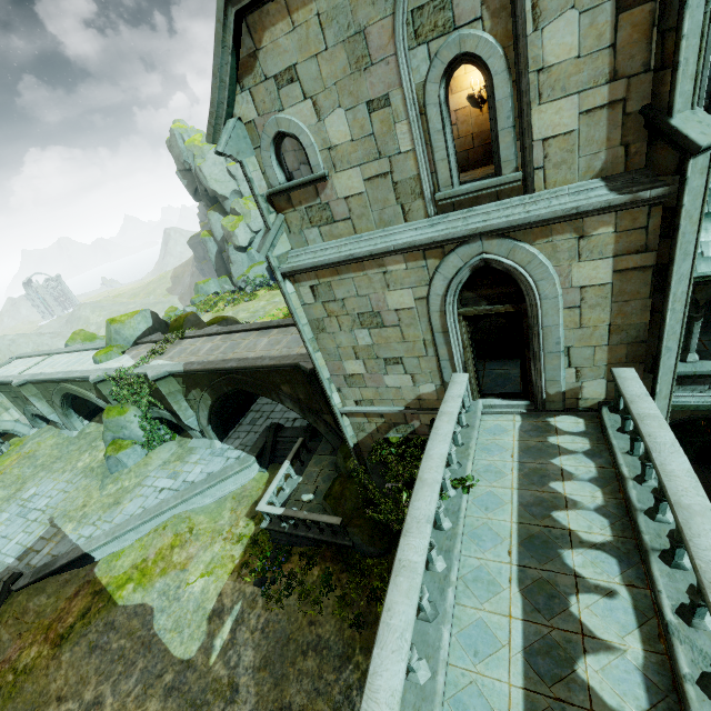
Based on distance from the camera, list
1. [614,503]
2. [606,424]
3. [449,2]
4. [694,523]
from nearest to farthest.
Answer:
[694,523], [449,2], [614,503], [606,424]

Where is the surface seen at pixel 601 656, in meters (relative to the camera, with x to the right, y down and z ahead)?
(3.00, 3.66, 4.33)

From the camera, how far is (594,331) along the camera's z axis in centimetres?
698

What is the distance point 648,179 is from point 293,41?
626 centimetres

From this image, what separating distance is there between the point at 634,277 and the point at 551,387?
8.97 feet

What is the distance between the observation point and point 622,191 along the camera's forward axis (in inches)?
221

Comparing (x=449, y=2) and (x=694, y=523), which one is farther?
(x=449, y=2)

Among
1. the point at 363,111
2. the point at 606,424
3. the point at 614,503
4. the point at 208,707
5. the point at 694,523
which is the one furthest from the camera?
the point at 208,707

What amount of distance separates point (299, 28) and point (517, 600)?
965 cm

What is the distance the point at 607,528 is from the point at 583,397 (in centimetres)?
314

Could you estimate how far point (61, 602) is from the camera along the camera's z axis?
14.9 metres

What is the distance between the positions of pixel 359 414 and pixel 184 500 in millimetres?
11272

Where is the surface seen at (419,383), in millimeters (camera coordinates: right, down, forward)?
(1664, 738, 9258)

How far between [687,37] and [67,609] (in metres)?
23.9

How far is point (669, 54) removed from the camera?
15.5 feet

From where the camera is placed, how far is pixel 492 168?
12508 mm

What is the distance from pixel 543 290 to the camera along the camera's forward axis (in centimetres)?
682

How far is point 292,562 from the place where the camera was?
1337 centimetres

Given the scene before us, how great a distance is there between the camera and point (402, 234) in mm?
7277

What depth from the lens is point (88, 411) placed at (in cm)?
2689

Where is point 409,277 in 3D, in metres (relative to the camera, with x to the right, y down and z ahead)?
(1.16, -1.69, 7.67)

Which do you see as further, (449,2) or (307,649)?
(307,649)

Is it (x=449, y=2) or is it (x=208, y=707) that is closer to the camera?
(x=449, y=2)
